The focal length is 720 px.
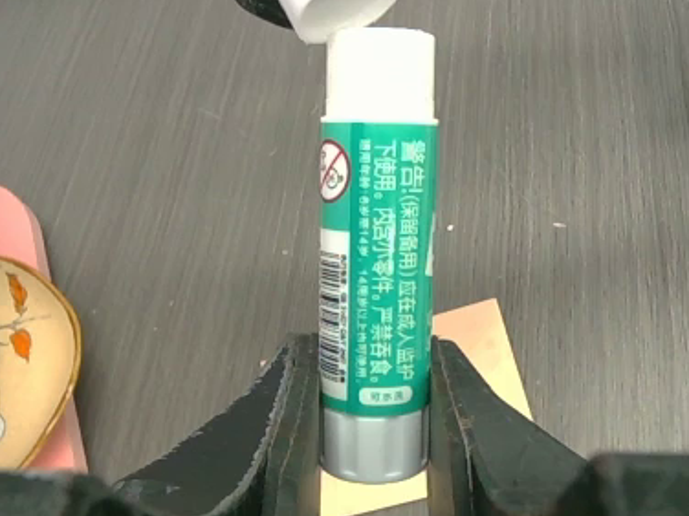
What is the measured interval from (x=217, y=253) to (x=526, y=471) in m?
0.48

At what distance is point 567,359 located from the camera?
0.42 m

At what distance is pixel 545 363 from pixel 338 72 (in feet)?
1.15

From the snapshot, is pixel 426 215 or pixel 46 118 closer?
pixel 426 215

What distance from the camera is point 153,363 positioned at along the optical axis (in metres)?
0.51

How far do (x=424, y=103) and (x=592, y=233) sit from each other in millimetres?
379

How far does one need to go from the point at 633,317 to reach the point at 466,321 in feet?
0.33

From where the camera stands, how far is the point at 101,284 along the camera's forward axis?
558 mm

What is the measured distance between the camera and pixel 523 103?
0.53 metres

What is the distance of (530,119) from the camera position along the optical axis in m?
0.52

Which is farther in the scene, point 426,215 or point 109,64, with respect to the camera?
point 109,64

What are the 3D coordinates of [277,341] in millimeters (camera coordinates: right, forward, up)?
(-45, 490, -56)

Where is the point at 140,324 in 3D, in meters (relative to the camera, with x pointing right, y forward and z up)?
(-0.147, 0.529, -0.048)

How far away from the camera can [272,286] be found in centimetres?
51.3

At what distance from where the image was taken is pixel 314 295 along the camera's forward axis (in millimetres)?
499

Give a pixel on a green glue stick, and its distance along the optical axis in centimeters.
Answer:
(374, 280), 11.4 centimeters

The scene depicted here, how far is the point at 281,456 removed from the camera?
0.285 ft

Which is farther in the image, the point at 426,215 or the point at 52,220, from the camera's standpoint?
the point at 52,220
